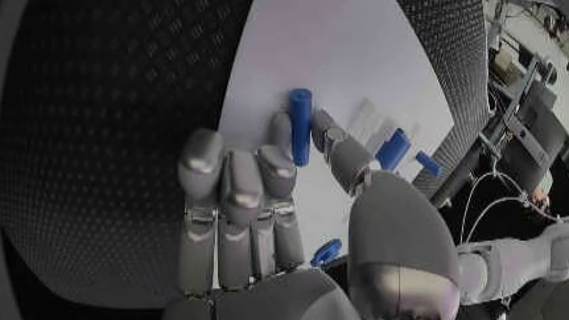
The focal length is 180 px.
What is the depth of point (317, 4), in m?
0.088
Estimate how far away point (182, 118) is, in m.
0.097
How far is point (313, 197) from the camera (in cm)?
20.8
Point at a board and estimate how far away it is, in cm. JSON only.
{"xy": [325, 11], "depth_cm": 9.2}
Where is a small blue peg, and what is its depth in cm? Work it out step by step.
Position in the image: (301, 126)
Edges: (300, 89), (300, 167)
Size in the image = 167 - 89 = 78 px
True size ≈ 5.7 cm
Depth = focal length × true size / size in the image = 180 × 5.7 / 78 = 13.2 cm
